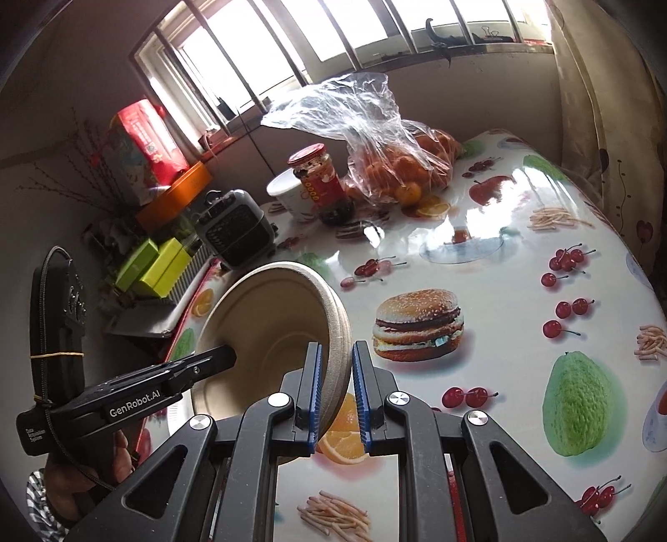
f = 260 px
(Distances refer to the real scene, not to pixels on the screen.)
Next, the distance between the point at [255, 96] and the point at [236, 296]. ~24.7 inches
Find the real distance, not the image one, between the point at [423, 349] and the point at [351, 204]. 11.4 inches
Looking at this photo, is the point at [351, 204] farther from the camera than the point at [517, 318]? yes
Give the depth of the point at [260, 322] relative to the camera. I'd estimate 7.6 inches.
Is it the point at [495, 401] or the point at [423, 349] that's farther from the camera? I think the point at [423, 349].
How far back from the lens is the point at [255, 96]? Around 20.9 inches.
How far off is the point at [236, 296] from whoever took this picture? 7.3 inches or so.
